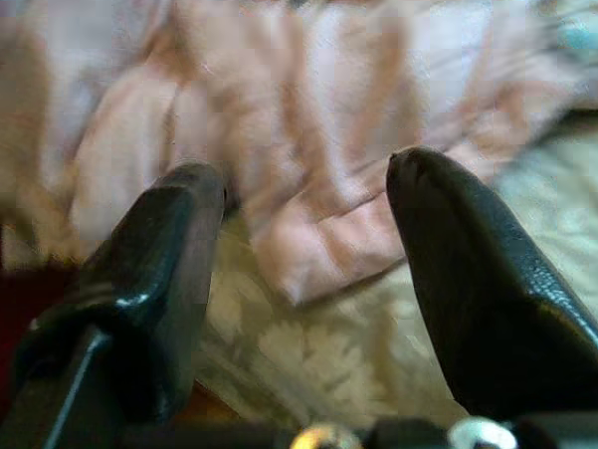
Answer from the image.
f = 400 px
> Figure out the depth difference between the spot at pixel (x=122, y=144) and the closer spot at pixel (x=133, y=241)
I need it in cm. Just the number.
20.7
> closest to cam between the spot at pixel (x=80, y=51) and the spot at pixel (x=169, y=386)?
spot at pixel (x=169, y=386)
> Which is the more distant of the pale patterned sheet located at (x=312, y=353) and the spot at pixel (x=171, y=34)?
spot at pixel (x=171, y=34)
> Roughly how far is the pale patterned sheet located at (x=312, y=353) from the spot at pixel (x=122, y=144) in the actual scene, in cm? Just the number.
18.9
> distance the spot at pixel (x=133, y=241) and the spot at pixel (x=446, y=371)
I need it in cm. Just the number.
5.9
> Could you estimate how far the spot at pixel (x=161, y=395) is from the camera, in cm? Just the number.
6.4
